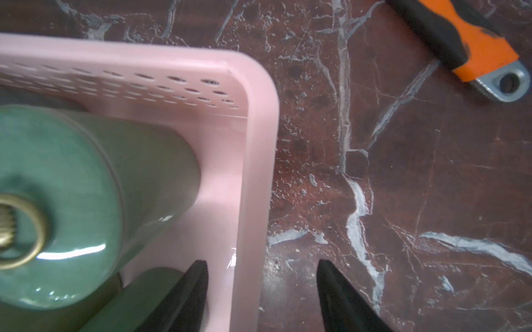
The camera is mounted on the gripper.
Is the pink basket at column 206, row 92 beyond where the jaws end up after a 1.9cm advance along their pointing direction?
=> Yes.
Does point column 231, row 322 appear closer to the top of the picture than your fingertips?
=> No.
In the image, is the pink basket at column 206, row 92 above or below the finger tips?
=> Above.
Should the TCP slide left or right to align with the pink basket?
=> left
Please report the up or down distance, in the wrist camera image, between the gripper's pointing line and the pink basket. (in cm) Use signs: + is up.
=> +7.5
